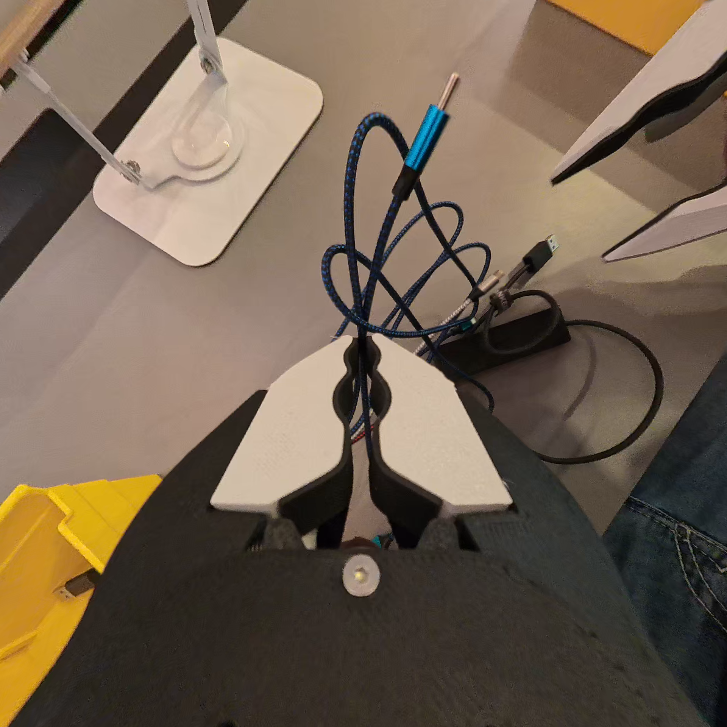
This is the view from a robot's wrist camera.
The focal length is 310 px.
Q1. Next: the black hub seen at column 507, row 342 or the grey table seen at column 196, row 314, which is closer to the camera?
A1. The black hub.

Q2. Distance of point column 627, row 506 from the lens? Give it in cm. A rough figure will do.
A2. 27 centimetres.

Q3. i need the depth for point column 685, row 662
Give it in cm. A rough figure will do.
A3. 21 centimetres.

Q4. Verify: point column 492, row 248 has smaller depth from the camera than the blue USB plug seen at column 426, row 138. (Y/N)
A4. N.

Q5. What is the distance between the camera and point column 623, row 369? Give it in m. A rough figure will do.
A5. 0.25 metres.

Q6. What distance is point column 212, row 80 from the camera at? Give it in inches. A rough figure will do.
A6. 12 inches.

